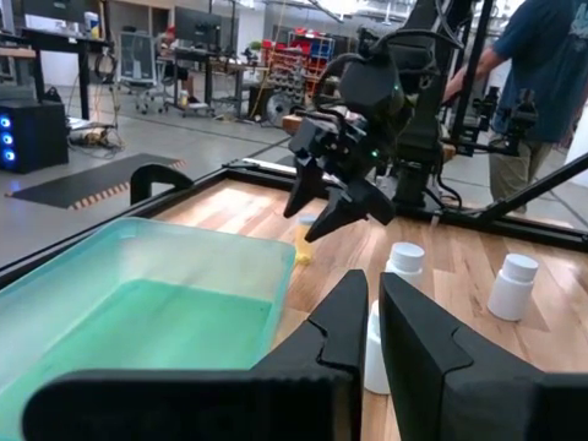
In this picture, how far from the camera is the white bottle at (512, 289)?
About 45.5 centimeters.
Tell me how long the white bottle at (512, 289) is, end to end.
Maybe 7.9 centimeters.
